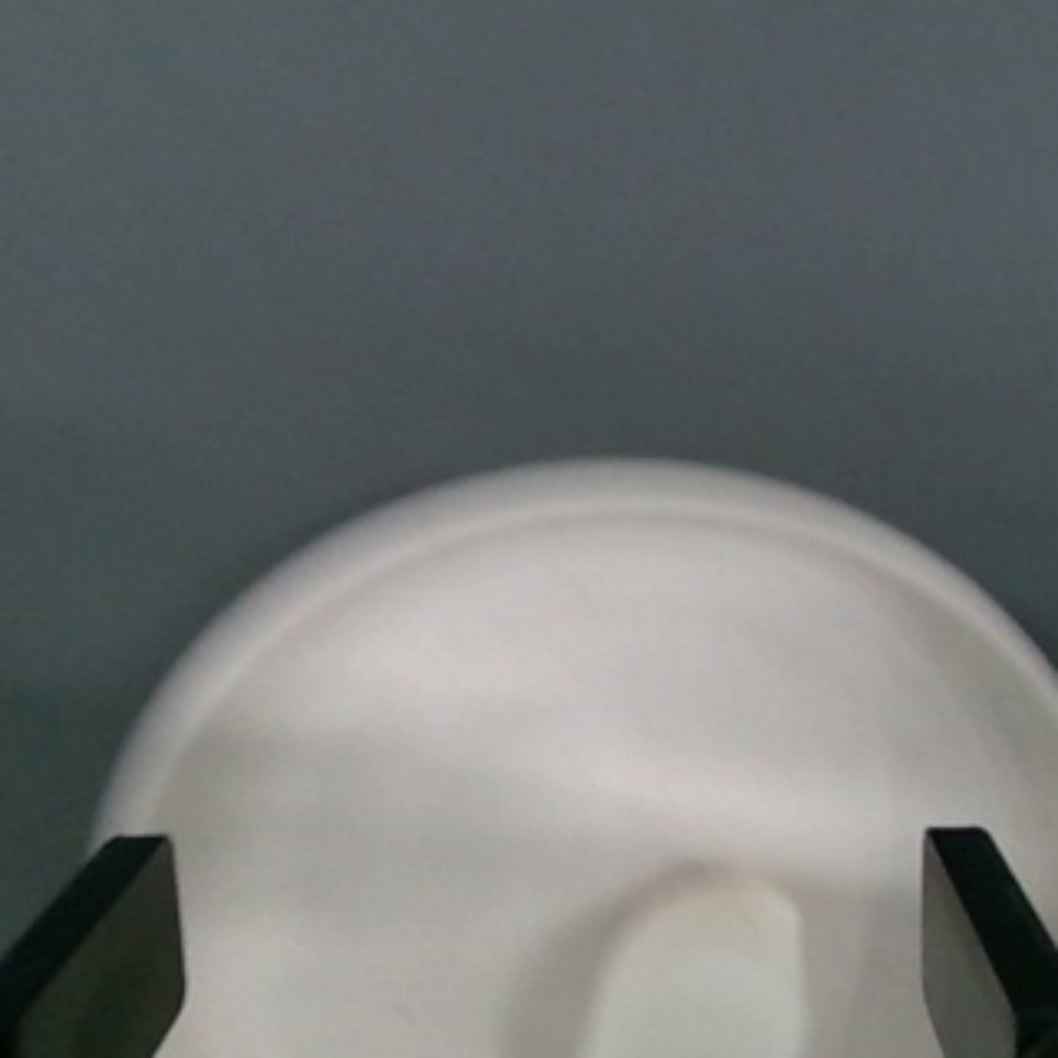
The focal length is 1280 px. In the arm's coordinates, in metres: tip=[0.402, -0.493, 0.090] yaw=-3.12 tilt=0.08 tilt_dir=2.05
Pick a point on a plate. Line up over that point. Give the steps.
Plate: at (433, 683)
Spot straight below the gripper: (568, 671)
Offset right in the image ~ -0.027 m
Offset up in the image ~ -0.001 m
Image right, in the arm's axes = (cos(yaw), sin(yaw)) = (cos(-3.12), sin(-3.12)) = (-1.000, -0.022)
Image up, in the arm's axes = (-sin(yaw), cos(yaw)) = (0.022, -1.000)
Move = offset right * image right + offset up * image up = -0.027 * (-1.000, -0.022) + (-0.001) * (0.022, -1.000) = (0.027, 0.002) m
Goal = tip + move = (0.402, -0.493) + (0.027, 0.002) = (0.429, -0.491) m
Length of the move = sqrt(0.027**2 + 0.002**2) = 0.027 m
Lined up already (within 0.02 m)? 0.027 >= 0.02, so no
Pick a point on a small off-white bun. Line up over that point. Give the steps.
Small off-white bun: at (693, 1049)
Spot straight below the gripper: (568, 671)
Offset right in the image ~ 0.024 m
Offset up in the image ~ -0.087 m
Image right, in the arm's axes = (cos(yaw), sin(yaw)) = (cos(-3.12), sin(-3.12)) = (-1.000, -0.022)
Image up, in the arm's axes = (-sin(yaw), cos(yaw)) = (0.022, -1.000)
Move = offset right * image right + offset up * image up = 0.024 * (-1.000, -0.022) + (-0.087) * (0.022, -1.000) = (-0.026, 0.086) m
Goal = tip + move = (0.402, -0.493) + (-0.026, 0.086) = (0.376, -0.407) m
Length of the move = sqrt((-0.026)**2 + 0.086**2) = 0.090 m
Lined up already (within 0.02 m)? 0.090 >= 0.02, so no
